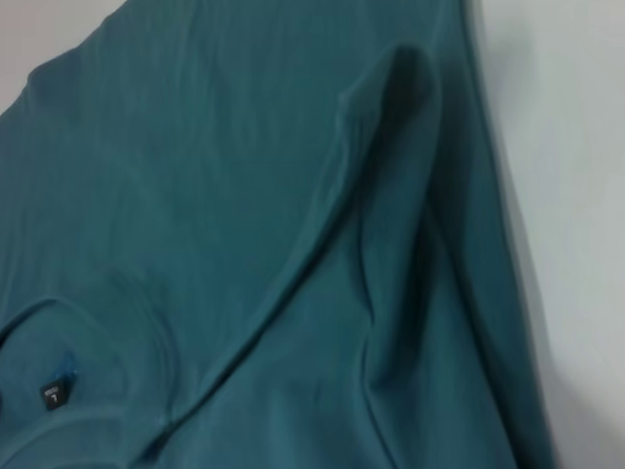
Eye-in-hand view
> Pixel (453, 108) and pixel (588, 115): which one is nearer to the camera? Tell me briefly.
That would be pixel (588, 115).
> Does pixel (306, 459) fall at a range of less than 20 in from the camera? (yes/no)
Yes.
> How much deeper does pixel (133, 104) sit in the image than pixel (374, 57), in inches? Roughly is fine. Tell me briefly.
Pixel (133, 104) sits 6 in further back.
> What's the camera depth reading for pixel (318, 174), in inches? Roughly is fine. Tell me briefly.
Maybe 12 in.
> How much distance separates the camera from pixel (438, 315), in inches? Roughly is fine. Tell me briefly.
Somewhere near 9 in.
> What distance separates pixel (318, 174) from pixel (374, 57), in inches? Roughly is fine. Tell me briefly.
2 in
